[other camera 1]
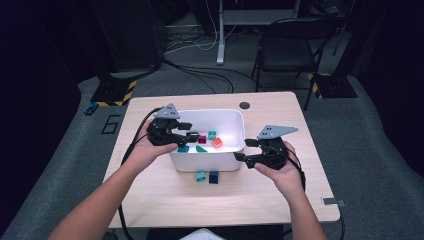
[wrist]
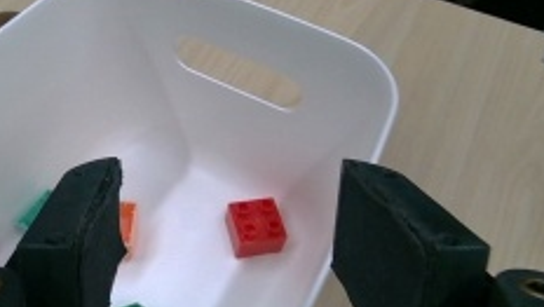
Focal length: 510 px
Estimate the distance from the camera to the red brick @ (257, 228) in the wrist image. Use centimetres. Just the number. 32.2
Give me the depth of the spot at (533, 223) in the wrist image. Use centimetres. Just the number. 39.0
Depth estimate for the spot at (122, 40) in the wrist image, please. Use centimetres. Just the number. 30.6
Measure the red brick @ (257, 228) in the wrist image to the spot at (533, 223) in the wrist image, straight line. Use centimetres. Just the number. 20.3
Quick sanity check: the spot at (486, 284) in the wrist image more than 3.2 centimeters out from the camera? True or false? true
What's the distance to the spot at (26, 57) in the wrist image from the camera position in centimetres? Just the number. 25.3
